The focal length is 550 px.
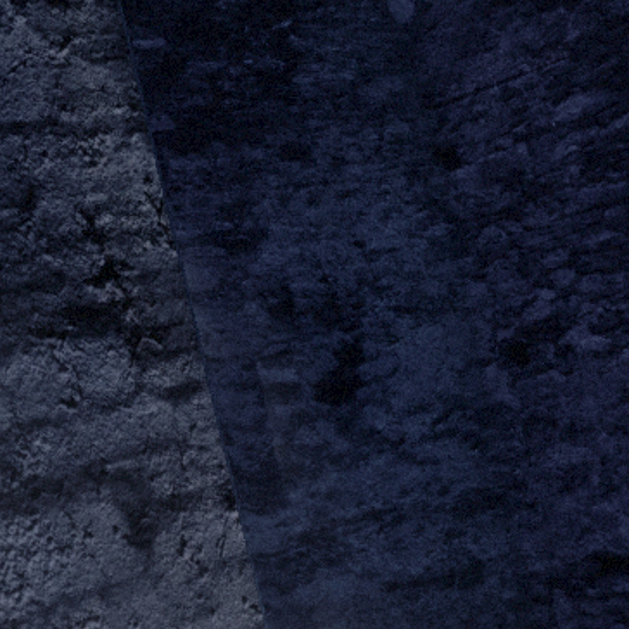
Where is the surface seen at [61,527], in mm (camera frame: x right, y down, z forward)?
(-523, 453, 1182)

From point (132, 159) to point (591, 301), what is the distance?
129 inches

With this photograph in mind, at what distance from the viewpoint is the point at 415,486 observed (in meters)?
3.75

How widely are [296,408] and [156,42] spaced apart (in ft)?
8.43

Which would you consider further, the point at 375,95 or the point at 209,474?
the point at 375,95

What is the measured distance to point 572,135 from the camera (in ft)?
12.2

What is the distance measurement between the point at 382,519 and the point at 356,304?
151cm

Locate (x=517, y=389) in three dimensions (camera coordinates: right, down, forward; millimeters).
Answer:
(1478, 554, 3830)

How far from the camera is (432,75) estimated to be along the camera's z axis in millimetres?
4202

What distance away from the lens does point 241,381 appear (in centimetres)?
370

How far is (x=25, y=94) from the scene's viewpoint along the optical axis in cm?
133

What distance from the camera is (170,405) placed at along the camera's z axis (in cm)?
126

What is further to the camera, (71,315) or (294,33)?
(294,33)

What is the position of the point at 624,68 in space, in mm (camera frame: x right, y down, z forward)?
(2025, -1581, 3576)

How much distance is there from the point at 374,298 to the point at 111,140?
275 cm

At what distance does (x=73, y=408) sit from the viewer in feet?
4.02

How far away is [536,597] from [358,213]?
121 inches

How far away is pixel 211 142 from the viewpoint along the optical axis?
393 centimetres

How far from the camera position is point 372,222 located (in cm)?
402

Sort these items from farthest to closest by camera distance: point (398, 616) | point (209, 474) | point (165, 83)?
point (165, 83), point (398, 616), point (209, 474)

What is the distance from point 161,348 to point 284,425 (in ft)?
8.24

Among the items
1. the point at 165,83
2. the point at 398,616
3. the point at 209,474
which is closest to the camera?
the point at 209,474

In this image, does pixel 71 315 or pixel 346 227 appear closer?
pixel 71 315
